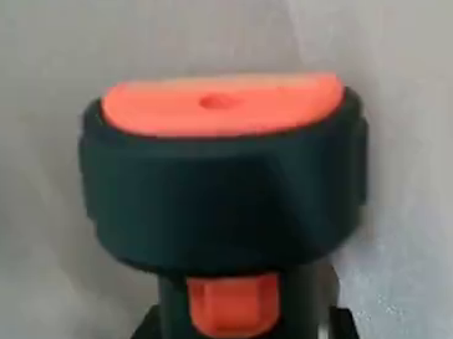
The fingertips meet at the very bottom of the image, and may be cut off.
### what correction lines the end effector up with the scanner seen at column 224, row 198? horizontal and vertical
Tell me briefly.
Approximately 0.0 centimeters left and 5.5 centimeters up.

